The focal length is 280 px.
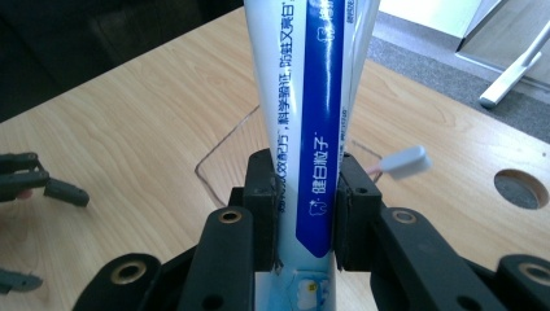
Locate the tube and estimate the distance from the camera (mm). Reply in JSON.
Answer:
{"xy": [310, 122], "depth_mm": 75}

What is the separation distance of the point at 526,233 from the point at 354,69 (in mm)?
311

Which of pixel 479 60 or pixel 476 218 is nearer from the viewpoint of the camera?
pixel 476 218

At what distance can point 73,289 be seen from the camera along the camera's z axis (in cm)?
26.4

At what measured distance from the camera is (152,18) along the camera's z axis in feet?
4.018

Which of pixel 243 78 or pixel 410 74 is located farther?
pixel 410 74

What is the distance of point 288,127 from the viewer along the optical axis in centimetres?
7.7

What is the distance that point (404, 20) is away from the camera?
4.926ft

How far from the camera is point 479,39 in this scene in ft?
4.752

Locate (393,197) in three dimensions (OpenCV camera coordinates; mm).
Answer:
(128, 46, 302)

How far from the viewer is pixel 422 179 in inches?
12.32

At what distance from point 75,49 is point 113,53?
0.452 feet

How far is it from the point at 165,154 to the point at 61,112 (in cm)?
20.2

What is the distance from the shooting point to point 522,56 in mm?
1277

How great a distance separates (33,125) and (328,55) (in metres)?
0.492

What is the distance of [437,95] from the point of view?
1.281ft

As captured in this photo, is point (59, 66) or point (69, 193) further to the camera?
point (59, 66)

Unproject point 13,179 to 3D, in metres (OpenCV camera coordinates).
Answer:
(-0.237, 0.022, 0.255)
